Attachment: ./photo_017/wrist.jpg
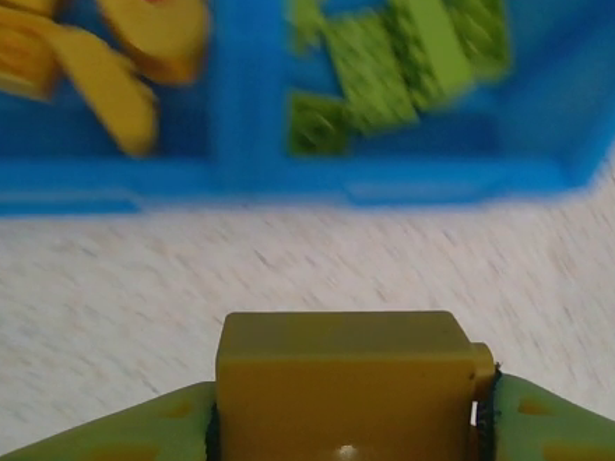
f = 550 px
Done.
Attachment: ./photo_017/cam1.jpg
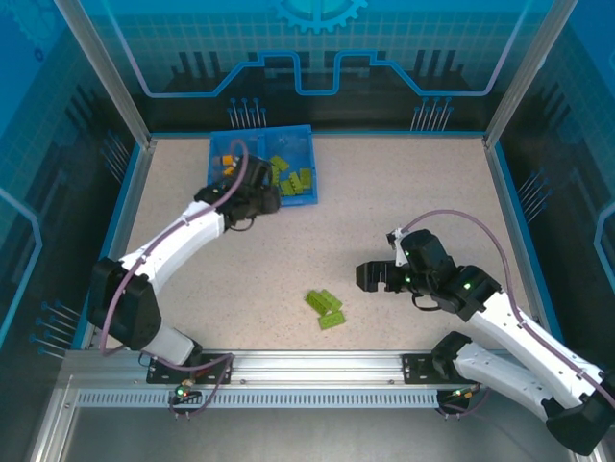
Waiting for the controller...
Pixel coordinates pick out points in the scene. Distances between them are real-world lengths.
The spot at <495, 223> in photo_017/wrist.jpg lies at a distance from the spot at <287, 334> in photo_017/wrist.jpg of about 22.5cm.
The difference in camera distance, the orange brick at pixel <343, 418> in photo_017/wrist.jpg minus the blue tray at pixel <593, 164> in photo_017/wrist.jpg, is -14.0cm.
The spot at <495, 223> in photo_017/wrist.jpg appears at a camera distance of 28.7cm.
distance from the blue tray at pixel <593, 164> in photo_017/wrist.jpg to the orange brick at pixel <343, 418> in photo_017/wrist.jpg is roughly 19.1cm
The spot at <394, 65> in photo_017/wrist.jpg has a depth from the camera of 27.6cm.
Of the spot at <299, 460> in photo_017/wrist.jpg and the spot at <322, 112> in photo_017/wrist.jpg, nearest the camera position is the spot at <299, 460> in photo_017/wrist.jpg.
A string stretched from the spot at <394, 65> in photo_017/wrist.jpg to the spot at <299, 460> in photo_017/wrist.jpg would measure 23.1cm.
